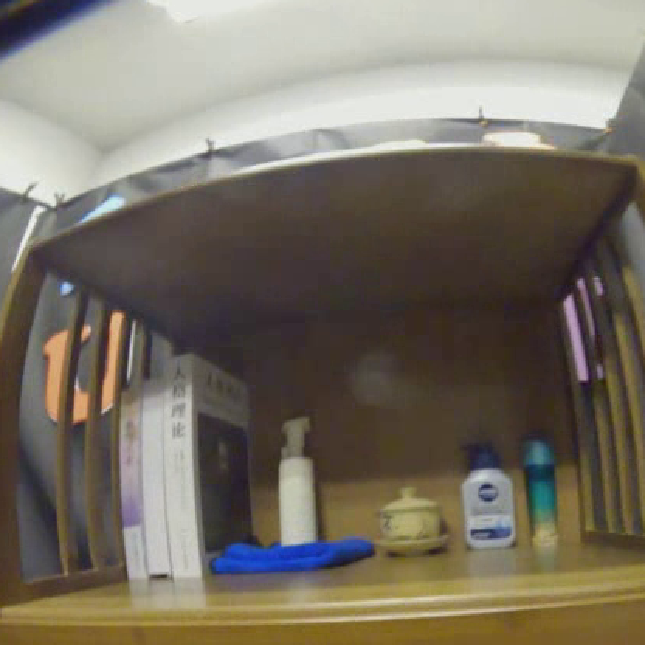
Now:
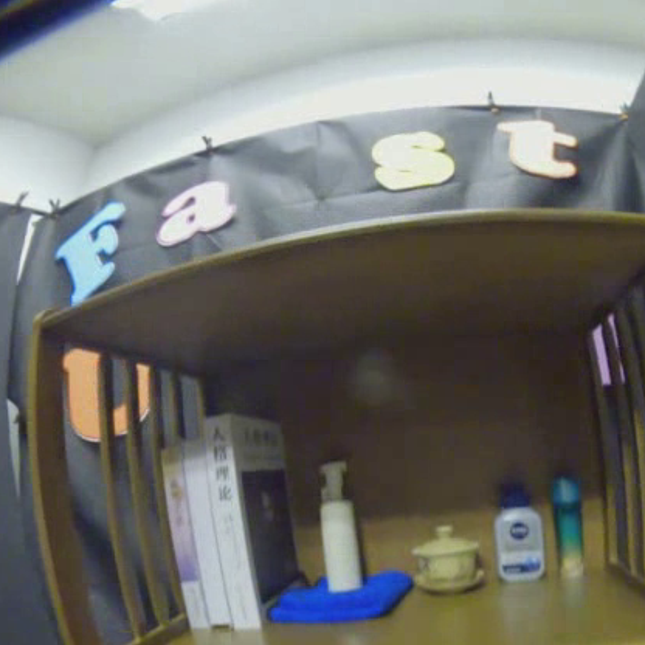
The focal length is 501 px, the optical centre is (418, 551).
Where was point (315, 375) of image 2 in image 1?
[287, 339]
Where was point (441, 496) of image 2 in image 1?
[407, 462]
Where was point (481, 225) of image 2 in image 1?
[447, 158]
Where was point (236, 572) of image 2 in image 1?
[181, 515]
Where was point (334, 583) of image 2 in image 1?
[286, 538]
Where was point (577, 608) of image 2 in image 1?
[550, 558]
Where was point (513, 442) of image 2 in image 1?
[483, 407]
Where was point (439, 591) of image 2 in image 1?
[400, 551]
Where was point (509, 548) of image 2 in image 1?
[477, 511]
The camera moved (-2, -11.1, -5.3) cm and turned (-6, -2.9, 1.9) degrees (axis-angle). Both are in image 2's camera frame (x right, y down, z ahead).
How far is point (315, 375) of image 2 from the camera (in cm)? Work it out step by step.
In image 1: (287, 339)
Lens distortion: too large to triangulate
Depth ≈ 62.0 cm
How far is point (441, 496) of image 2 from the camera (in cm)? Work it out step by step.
In image 1: (407, 462)
Lens distortion: too large to triangulate
Depth ≈ 64.5 cm
